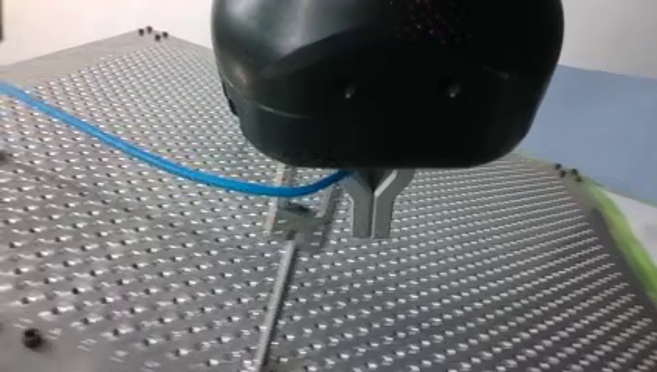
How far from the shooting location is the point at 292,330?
0.34 m

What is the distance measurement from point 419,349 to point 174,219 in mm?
231

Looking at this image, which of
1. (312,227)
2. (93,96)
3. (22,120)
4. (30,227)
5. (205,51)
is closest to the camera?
(312,227)

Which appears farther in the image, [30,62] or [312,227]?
[30,62]

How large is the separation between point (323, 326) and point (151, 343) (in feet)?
0.39

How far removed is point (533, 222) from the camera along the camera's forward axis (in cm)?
61.0

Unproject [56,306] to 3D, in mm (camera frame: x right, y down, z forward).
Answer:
(-176, 67, 300)

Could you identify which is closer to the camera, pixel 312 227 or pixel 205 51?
pixel 312 227

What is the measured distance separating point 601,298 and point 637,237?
23.6 cm

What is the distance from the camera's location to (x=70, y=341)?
0.28 metres

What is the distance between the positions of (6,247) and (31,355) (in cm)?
10.2

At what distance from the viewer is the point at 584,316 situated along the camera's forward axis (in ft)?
1.50

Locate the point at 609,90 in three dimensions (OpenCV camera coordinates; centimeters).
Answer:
(64.4, -25.6, 110.2)

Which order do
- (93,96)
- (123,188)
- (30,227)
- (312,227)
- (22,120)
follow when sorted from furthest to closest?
(93,96), (22,120), (123,188), (30,227), (312,227)

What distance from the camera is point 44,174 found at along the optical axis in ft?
1.35

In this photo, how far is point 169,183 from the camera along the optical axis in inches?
17.88

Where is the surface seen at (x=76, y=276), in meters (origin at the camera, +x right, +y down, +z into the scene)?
(-0.178, 0.053, 0.327)

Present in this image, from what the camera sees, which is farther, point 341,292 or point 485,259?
point 485,259

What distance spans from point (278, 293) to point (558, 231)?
465mm

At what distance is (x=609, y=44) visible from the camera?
3.862 feet

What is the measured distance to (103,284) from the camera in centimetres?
32.7

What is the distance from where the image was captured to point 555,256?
1.797ft

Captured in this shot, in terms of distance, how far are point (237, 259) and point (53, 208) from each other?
0.15 meters
